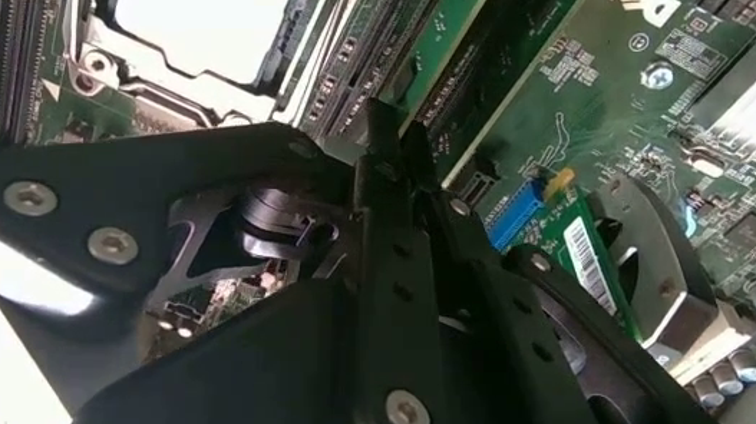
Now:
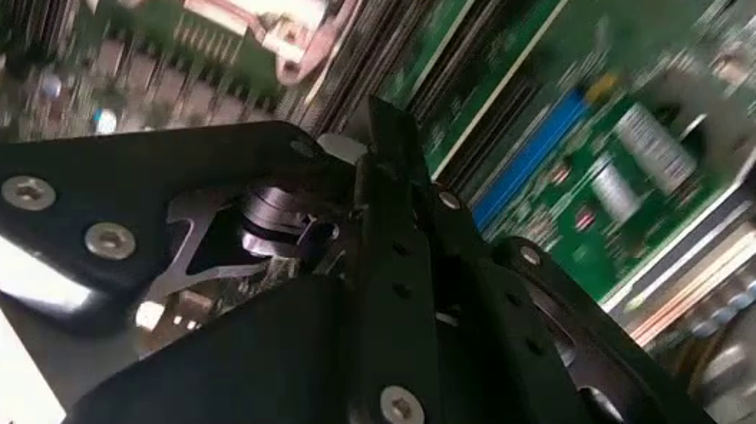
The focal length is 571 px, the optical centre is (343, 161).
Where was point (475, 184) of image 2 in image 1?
hidden
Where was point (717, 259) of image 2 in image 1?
[692, 356]
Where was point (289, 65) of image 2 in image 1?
hidden
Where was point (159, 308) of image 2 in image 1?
hidden
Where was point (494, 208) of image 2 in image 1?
hidden
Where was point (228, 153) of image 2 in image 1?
on the gripper
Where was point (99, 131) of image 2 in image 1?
hidden
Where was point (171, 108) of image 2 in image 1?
hidden
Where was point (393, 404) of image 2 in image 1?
on the gripper
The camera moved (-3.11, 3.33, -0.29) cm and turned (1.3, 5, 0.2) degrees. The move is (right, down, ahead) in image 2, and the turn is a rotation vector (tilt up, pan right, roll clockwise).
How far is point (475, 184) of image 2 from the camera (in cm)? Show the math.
In image 1: hidden, so can't triangulate
Estimated depth ≈ 20.8 cm
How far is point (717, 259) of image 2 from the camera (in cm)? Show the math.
In image 1: (692, 356)
Lens distortion: small
Corrected for the turn = (692, 356) rotated by (-1.3, -5, -0.2) degrees = (630, 360)
Disparity in y = 360 - 259 = 101 px
Pixels from centre = 360 - 161 = 199 px
Depth = (focal length × move down - pixels from centre × move ahead) / disparity = (571 × 3.33 - 199 × (-0.29)) / 101 = (1901.43 - (-57.71)) / 101 = 1959.14 / 101 = 19.4 cm
